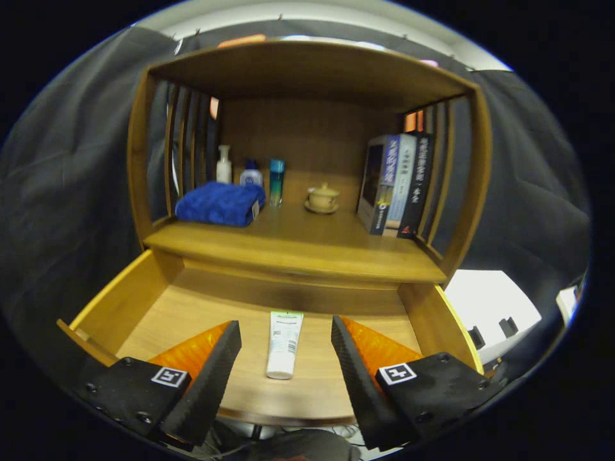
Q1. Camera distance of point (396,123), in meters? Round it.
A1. 0.49 m

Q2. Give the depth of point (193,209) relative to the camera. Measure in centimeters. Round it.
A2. 43 cm

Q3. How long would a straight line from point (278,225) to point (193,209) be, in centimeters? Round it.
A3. 21 cm

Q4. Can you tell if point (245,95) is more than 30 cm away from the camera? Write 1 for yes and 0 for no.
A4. 1

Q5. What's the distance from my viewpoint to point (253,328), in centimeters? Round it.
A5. 34 cm

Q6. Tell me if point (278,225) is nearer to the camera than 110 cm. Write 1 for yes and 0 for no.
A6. 1

